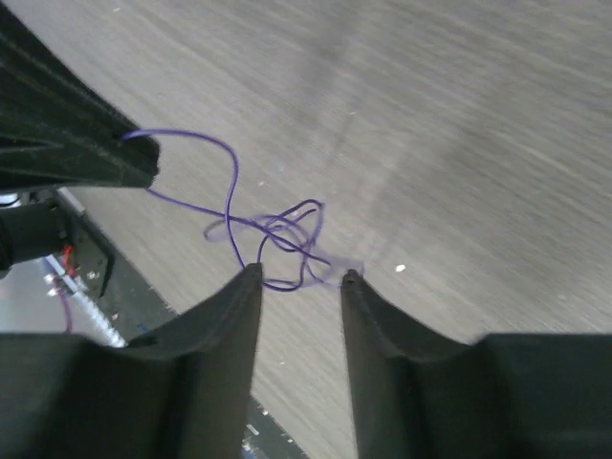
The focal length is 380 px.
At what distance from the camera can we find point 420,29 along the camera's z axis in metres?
0.189

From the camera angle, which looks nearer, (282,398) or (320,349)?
(320,349)

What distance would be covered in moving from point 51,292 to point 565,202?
606mm

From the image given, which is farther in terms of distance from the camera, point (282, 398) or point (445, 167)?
point (282, 398)

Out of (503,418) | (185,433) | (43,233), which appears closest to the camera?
(503,418)

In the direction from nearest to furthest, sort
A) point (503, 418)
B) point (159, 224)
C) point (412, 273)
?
1. point (503, 418)
2. point (412, 273)
3. point (159, 224)

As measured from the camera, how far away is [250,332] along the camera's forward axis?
0.381 feet

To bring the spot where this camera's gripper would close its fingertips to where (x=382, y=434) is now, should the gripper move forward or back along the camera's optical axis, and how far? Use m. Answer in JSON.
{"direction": "back", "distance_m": 0.077}

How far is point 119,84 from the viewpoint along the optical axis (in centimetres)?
33.5

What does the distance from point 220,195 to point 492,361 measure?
0.909ft

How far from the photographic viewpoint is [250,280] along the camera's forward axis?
4.85 inches

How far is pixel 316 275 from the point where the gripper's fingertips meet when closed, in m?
0.114

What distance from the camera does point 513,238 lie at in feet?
0.616

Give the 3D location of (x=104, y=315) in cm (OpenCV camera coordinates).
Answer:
(-24.4, 10.3, 44.8)

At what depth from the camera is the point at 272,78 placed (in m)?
0.245

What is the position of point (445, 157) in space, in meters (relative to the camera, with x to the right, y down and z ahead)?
(0.073, -0.038, 0.197)

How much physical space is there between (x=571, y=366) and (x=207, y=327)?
0.070 metres

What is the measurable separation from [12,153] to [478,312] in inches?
8.72

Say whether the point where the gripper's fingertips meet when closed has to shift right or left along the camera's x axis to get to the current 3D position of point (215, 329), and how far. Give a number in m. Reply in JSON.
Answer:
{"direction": "left", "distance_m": 0.018}

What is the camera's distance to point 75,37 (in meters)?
0.356

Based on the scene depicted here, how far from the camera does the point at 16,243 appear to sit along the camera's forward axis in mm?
389

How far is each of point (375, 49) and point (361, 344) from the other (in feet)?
0.565

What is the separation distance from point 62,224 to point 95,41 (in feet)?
0.684

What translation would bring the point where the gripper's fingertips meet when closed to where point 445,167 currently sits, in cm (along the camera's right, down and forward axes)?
(7.6, -5.1, 4.9)

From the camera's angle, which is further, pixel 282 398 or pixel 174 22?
pixel 282 398

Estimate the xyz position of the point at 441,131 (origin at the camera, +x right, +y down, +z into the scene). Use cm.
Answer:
(7.0, -5.1, 19.5)

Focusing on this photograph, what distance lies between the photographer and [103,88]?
0.349m
